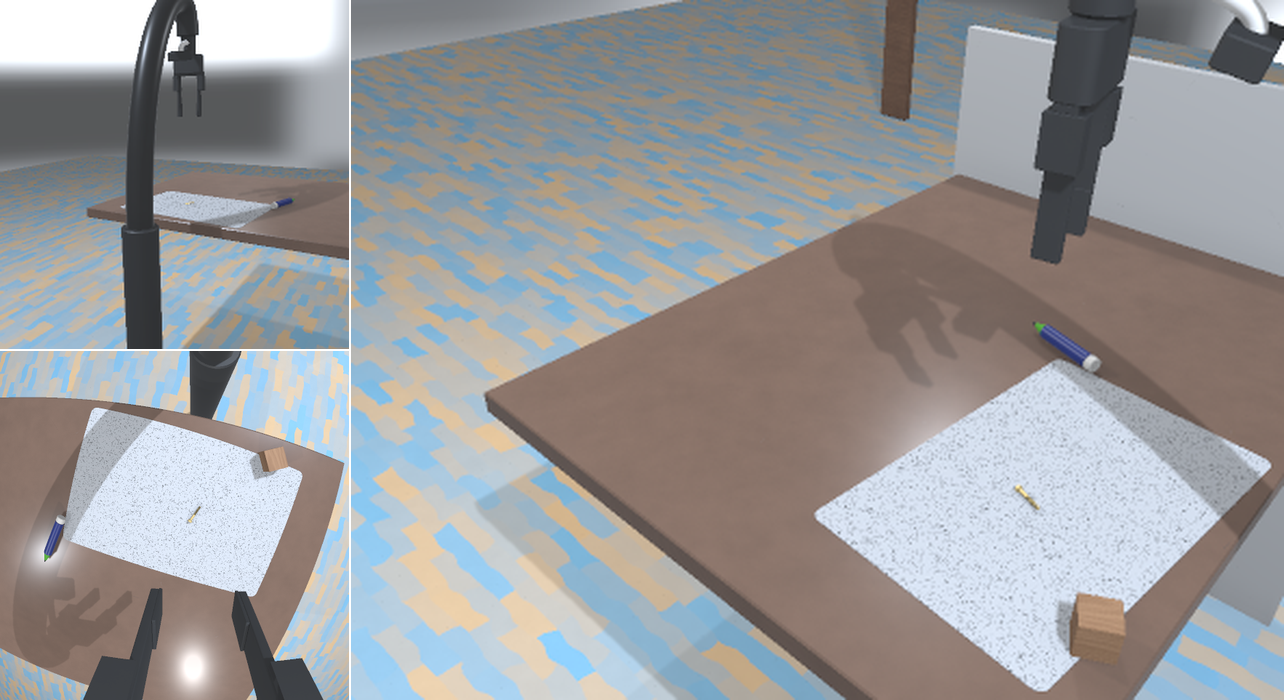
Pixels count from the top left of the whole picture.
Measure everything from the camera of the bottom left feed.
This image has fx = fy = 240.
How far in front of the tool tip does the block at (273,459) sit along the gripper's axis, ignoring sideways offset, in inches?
The block at (273,459): 9.0in.
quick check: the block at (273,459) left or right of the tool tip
I'd say right.
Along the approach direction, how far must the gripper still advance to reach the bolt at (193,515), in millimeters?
259mm along the approach axis.
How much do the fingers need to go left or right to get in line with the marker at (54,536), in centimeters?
Roughly 26.5cm left for the marker at (54,536).
